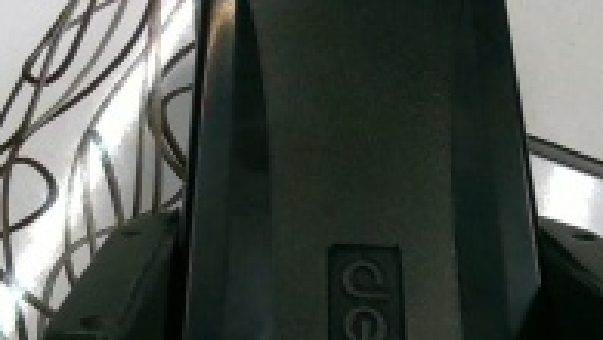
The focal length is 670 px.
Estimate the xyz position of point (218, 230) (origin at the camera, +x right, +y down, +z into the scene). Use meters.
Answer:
(-0.010, 0.007, 0.078)

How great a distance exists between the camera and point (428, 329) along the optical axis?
7.4 cm

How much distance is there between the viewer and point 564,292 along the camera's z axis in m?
0.07

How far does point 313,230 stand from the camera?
0.08m

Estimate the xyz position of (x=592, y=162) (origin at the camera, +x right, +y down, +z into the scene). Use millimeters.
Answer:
(56, -1, 131)

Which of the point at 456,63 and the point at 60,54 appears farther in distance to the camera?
the point at 60,54

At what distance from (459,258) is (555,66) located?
82 mm

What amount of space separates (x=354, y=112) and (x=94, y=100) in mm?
62

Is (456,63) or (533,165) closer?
(456,63)

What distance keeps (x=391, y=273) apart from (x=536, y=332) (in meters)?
0.02

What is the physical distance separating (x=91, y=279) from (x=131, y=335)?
13 mm

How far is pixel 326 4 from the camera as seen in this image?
9.4 cm

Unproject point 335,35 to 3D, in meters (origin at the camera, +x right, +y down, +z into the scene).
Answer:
(0.005, -0.018, 0.092)

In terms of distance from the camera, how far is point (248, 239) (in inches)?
3.08

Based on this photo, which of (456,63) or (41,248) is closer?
(456,63)

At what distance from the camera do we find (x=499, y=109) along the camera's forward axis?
3.48 inches

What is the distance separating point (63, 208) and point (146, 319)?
5.5 centimetres

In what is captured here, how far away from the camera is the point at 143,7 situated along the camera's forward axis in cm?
13.9

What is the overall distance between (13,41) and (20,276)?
0.05m

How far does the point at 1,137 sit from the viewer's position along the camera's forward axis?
0.402 feet

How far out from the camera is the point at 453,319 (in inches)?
2.96
